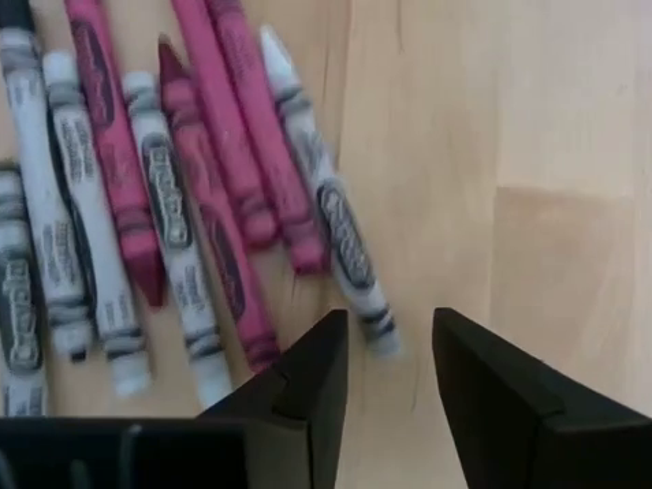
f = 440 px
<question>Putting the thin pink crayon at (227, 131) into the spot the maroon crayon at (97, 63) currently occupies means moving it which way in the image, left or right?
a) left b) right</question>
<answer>a</answer>
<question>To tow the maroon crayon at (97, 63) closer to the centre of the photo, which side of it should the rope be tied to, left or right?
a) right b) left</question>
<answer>a</answer>
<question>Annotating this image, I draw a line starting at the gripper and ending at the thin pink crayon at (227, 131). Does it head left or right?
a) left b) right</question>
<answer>a</answer>
